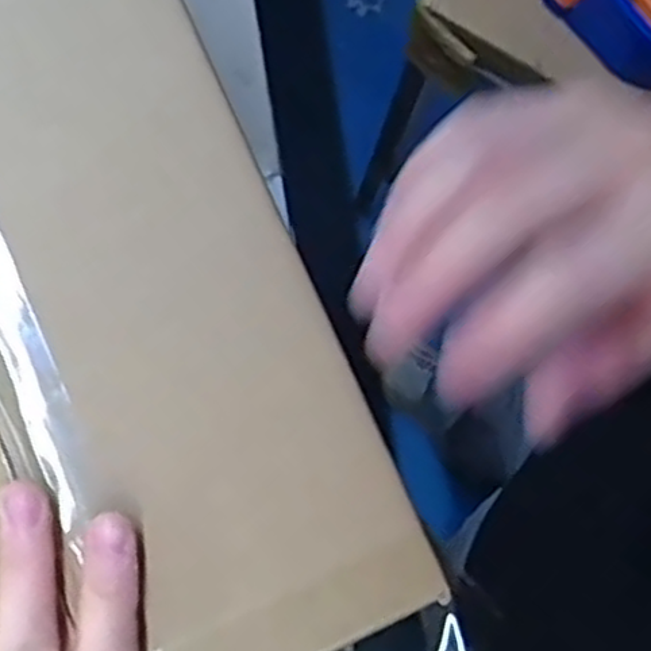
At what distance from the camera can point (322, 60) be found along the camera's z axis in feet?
4.94

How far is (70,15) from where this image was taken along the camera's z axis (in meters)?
0.30

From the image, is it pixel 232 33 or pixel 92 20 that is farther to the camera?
pixel 232 33

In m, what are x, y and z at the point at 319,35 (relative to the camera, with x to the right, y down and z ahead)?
(-0.011, -0.502, 1.500)

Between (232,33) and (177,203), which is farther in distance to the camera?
(232,33)

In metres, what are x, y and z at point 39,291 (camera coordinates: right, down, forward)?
(-0.095, -0.012, 0.295)

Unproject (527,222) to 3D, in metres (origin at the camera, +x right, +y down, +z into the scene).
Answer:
(0.055, -0.028, 0.239)

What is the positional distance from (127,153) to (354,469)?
129mm

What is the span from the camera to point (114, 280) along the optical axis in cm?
29.9

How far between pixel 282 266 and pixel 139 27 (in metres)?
0.10

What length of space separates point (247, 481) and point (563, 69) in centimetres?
58.1

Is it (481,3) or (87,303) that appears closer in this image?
(87,303)

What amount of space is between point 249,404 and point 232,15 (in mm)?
486

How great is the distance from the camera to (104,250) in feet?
0.98

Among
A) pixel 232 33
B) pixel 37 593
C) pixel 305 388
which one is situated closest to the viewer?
pixel 37 593

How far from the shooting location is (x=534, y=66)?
2.454ft

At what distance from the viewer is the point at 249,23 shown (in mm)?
694

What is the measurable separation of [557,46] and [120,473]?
61.0cm

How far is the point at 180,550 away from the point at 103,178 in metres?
0.13

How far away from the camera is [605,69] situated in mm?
749

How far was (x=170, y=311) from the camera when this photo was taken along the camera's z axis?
29.9 cm

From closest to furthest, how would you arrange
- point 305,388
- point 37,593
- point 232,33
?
point 37,593
point 305,388
point 232,33

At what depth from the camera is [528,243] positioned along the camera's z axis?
0.787 feet
